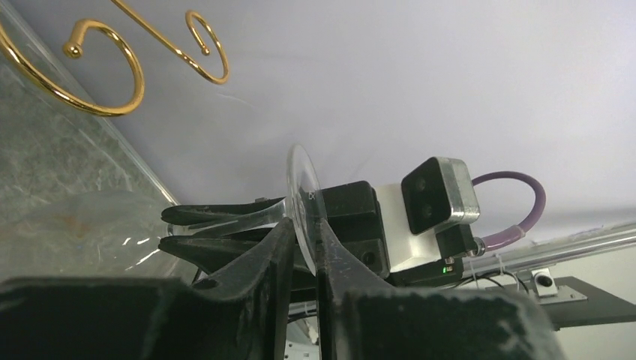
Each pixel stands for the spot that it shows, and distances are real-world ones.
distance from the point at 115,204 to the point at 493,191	65.9 cm
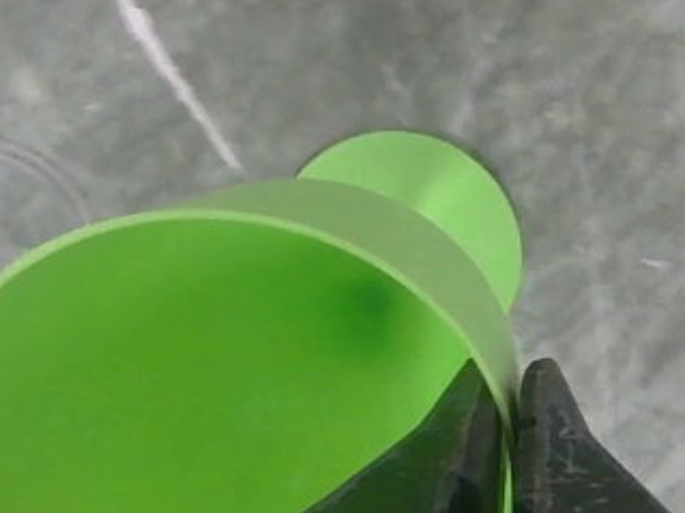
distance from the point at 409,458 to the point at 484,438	1.0 cm
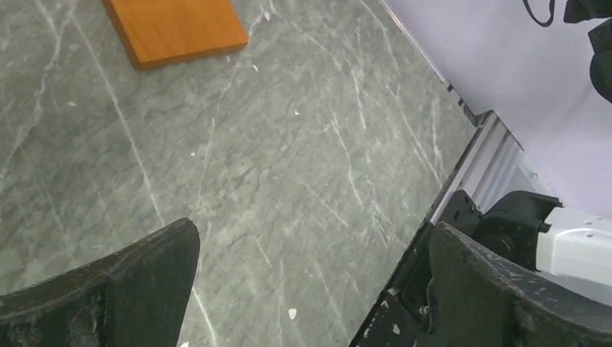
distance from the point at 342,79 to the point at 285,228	21.4 cm
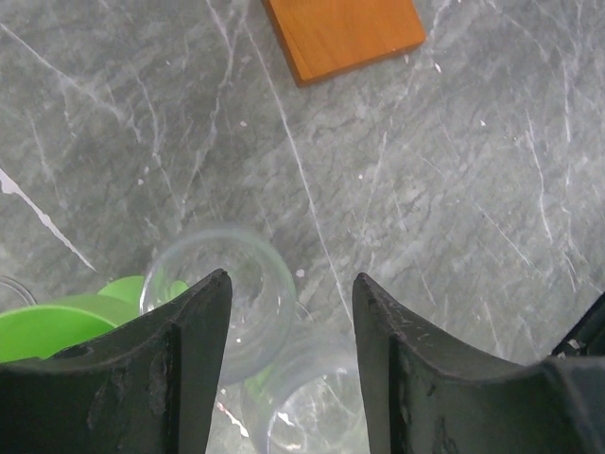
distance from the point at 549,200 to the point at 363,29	24.2 cm
